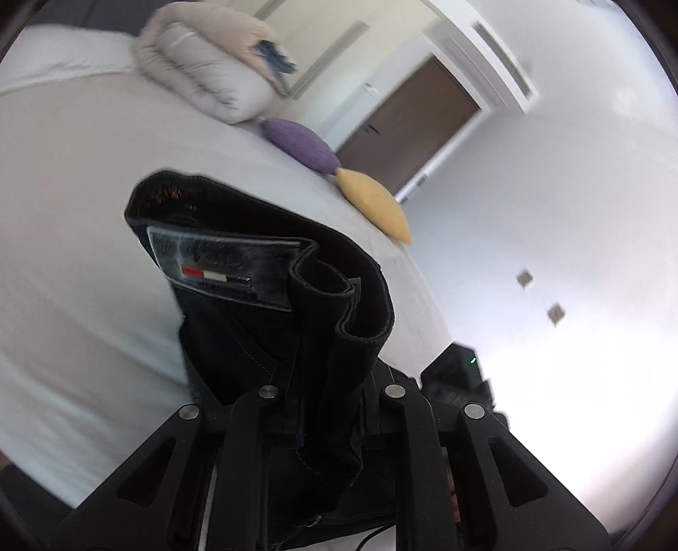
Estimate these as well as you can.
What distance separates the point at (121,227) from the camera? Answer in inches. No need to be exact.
10 in
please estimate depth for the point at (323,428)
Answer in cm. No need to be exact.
9 cm
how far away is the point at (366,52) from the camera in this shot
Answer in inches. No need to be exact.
84 in
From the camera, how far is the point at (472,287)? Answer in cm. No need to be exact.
199 cm
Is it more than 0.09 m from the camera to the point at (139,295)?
yes
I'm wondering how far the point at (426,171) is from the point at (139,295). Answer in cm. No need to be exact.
364 cm
